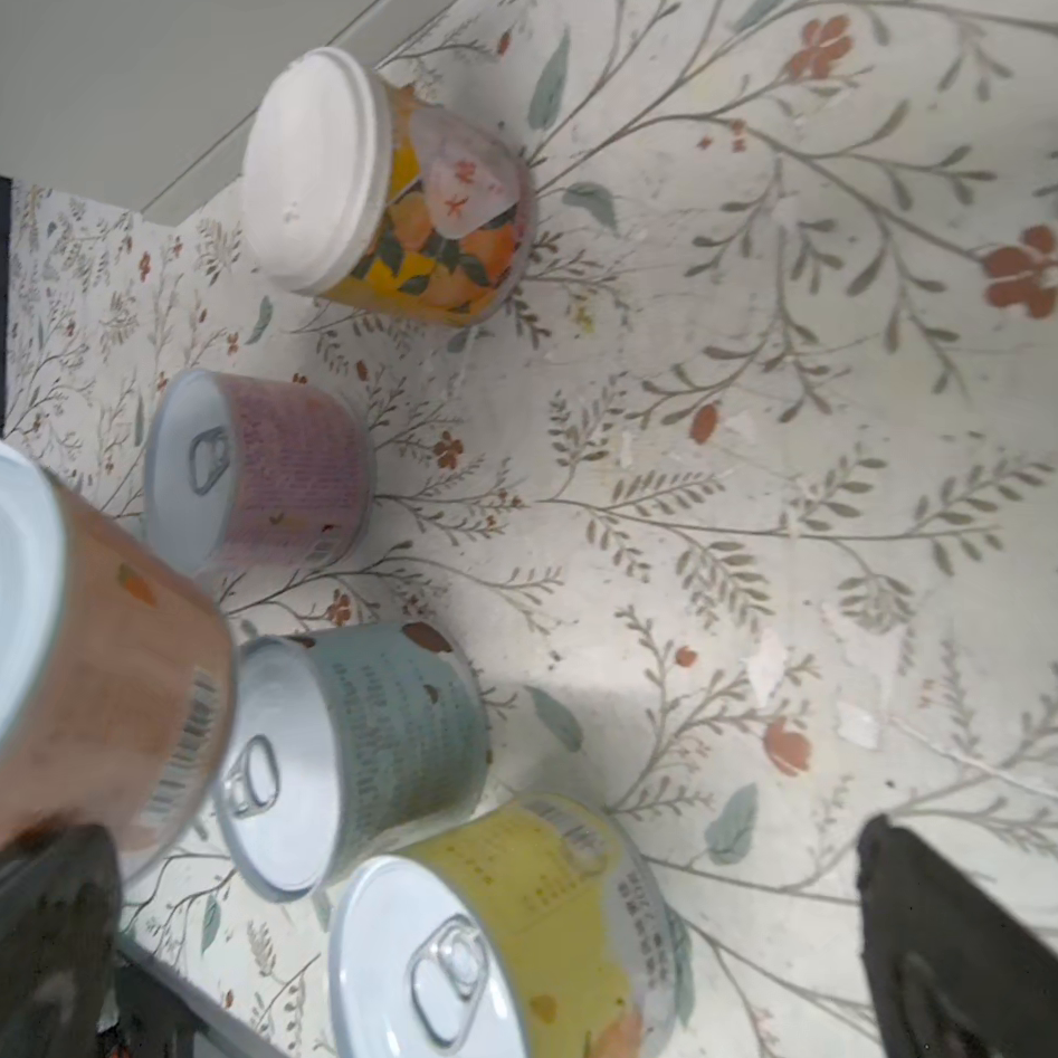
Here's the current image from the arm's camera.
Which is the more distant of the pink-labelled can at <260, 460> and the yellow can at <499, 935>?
The pink-labelled can is more distant.
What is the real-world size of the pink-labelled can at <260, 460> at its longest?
9.2 cm.
